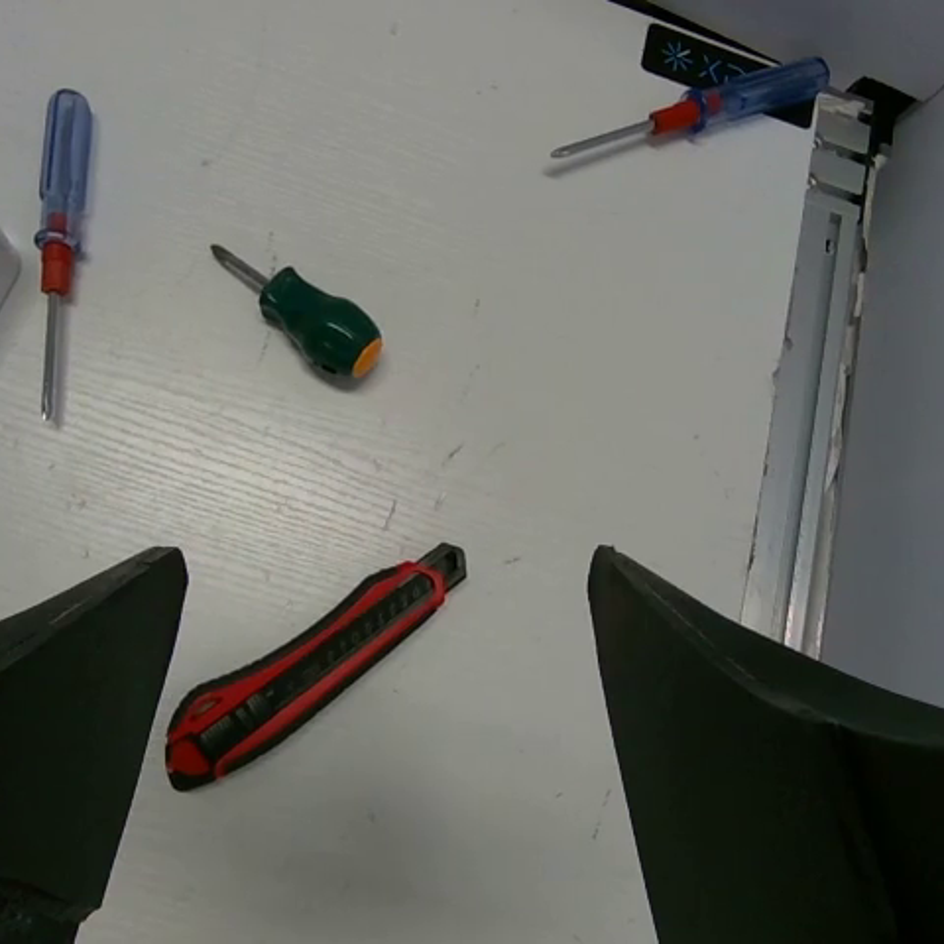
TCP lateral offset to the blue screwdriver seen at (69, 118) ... 16 cm to the left
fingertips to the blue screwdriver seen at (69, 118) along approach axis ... 29 cm
